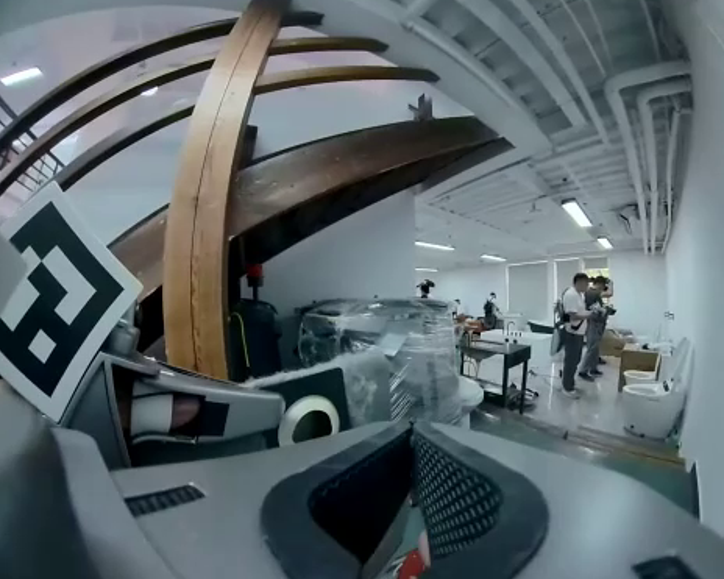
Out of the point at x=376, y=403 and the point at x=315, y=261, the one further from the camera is the point at x=315, y=261.
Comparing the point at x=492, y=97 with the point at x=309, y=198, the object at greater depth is the point at x=492, y=97.
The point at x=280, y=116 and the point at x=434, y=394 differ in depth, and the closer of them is the point at x=434, y=394.
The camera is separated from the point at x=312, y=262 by 204 centimetres.
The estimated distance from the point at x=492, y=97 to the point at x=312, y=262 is 178 centimetres.
